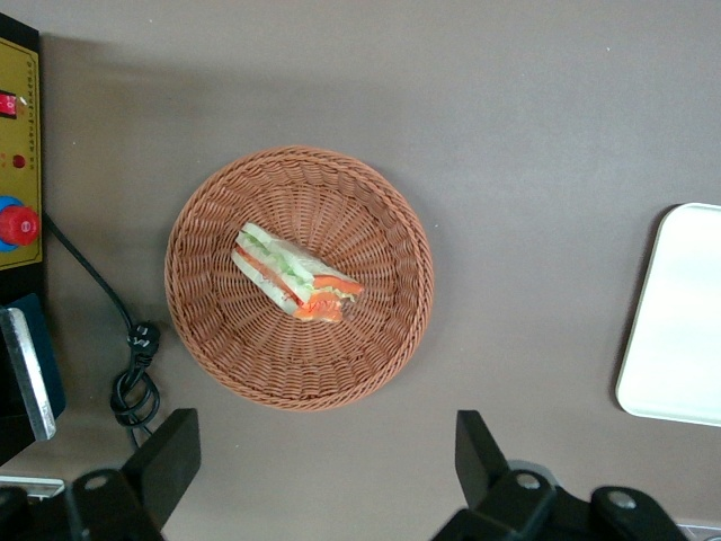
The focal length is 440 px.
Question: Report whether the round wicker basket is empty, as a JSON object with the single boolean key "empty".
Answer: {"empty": false}

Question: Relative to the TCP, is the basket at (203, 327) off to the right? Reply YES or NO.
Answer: NO

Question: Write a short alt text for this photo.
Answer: Sandwich in a round wicker basket on a grey surface

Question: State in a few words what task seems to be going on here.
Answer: moving a sandwich into or out of a basket

